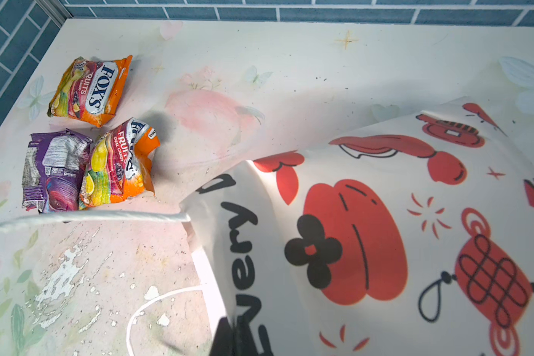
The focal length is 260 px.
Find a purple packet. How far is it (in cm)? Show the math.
Pixel: (57, 154)
Endpoints: (47, 211), (61, 131)
Apparent size = sqrt((61 - 47)^2 + (211 - 131)^2) = 81 px
Physical size: about 12.1 cm
Depth = focal length * physical size / apparent size = 260 * 12.1 / 81 = 38.8 cm
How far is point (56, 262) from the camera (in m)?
0.398
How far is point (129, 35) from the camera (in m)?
0.551
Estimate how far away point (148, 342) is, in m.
0.323
